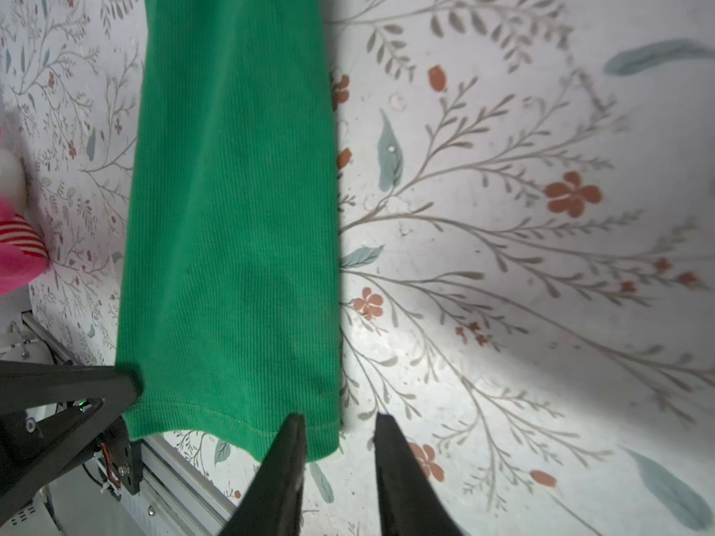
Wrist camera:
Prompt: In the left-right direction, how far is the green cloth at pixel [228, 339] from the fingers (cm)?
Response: Left 5.7 cm.

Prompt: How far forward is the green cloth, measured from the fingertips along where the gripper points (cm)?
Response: Around 6.1 cm.

